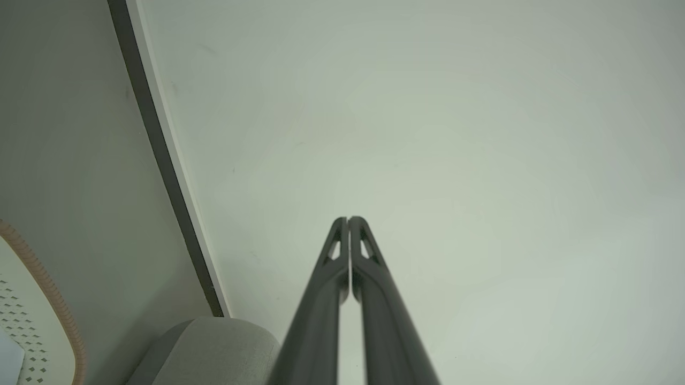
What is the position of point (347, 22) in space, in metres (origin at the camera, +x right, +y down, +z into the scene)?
(0.008, -0.357, 0.502)

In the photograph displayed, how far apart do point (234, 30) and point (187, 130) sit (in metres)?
0.255

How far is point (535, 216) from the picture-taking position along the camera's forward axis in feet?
2.305

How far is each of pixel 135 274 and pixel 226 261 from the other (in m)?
0.253

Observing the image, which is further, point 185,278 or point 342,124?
point 185,278

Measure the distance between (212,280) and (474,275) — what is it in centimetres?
84.3

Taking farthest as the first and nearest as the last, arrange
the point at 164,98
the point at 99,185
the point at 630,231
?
1. the point at 630,231
2. the point at 164,98
3. the point at 99,185

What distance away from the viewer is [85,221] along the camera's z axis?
47.5 cm

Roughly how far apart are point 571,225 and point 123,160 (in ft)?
3.770

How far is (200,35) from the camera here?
0.517m

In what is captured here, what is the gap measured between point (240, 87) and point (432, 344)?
1072 mm

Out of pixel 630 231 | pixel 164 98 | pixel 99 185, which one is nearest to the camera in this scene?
pixel 99 185

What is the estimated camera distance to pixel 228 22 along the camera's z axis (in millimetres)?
506

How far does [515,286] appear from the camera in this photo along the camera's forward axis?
0.832 metres

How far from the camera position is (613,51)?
50.3cm

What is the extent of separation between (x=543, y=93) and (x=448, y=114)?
0.208m

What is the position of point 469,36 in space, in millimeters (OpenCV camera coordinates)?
(252, -336, 508)

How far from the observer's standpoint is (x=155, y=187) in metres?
0.657

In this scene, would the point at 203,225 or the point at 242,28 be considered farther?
the point at 203,225

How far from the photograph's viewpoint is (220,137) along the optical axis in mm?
622

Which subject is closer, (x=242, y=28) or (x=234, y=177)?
(x=242, y=28)

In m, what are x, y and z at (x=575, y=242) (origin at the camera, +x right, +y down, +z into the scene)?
(0.677, 0.112, 0.736)

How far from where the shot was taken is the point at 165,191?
693mm
